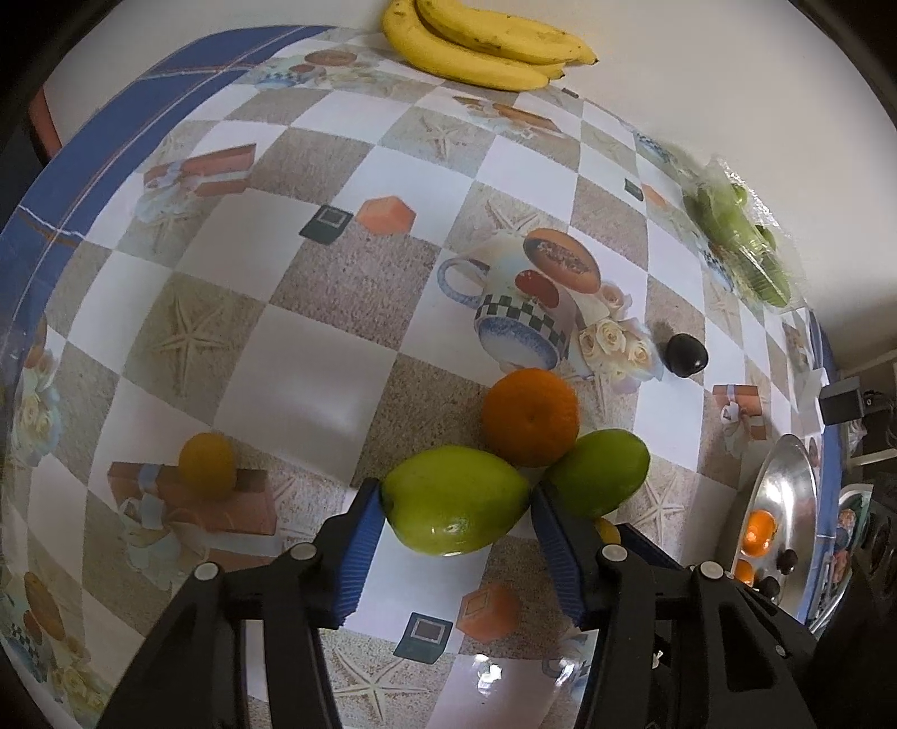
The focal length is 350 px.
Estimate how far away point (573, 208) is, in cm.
19.7
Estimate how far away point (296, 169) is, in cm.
15.4
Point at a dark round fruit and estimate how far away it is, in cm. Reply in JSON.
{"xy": [687, 355], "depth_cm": 17.5}
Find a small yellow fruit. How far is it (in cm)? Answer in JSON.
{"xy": [207, 464], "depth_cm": 10.1}
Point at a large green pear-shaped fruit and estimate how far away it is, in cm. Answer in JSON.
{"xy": [449, 499], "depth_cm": 10.2}
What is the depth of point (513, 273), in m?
0.173
